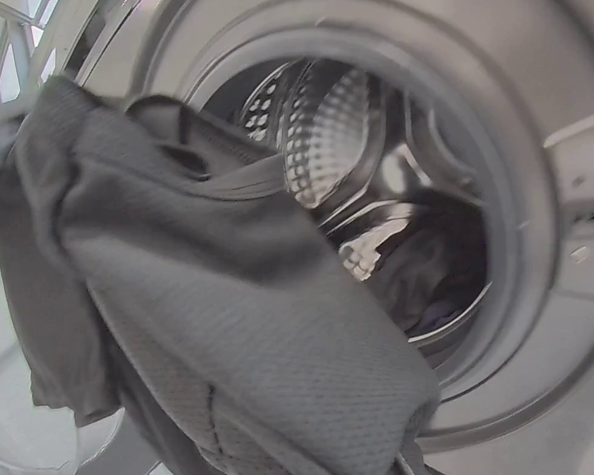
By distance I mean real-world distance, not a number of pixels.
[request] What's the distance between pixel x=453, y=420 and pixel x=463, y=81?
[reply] approx 27.2 centimetres
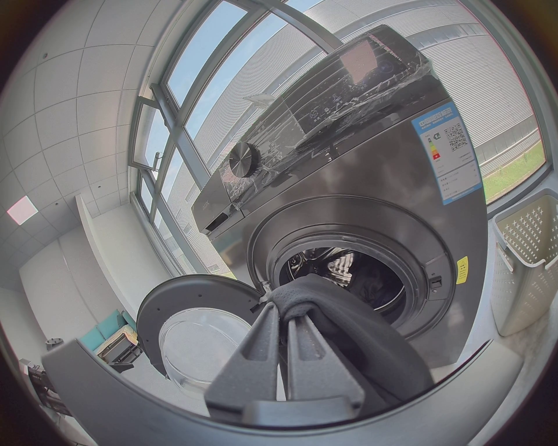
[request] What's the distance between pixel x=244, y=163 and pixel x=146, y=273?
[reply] approx 386.9 centimetres
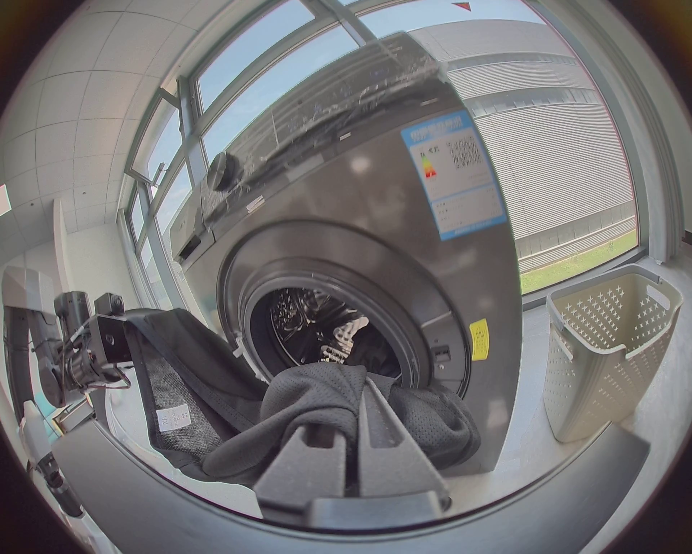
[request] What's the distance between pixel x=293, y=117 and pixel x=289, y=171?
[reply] approx 6.4 centimetres
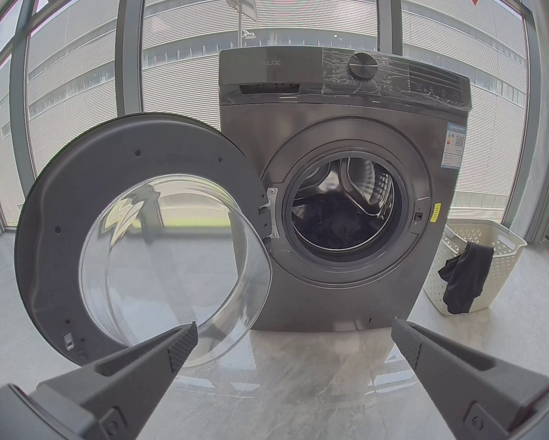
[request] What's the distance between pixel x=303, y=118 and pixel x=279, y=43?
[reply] approx 90.6 centimetres
